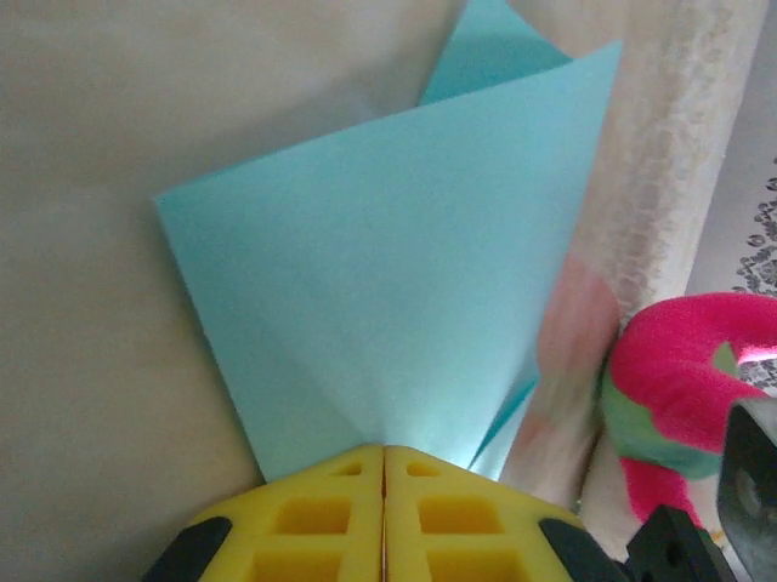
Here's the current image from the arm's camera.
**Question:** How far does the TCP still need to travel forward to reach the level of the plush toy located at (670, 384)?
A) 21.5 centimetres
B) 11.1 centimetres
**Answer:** B) 11.1 centimetres

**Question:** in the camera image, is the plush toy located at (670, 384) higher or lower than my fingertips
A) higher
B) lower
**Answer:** A) higher

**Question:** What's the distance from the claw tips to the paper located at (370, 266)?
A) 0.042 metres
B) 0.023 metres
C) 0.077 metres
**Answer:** A) 0.042 metres

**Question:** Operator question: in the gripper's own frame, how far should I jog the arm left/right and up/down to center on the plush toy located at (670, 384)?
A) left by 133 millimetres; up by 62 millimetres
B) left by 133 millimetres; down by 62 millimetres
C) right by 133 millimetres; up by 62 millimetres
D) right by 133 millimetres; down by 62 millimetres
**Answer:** D) right by 133 millimetres; down by 62 millimetres

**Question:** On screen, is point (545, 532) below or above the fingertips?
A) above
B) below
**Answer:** B) below

